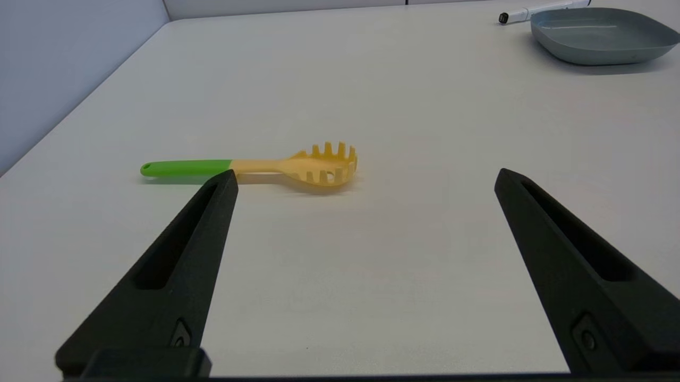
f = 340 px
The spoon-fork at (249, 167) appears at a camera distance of 25.9 cm.
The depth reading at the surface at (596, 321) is 7.1 cm.
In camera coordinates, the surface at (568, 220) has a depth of 8.9 cm.
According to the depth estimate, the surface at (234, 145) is 30.1 cm from the camera.
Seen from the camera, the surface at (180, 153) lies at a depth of 29.8 cm.
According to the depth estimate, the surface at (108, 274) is 21.0 cm from the camera.
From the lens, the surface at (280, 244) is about 21.9 cm away.
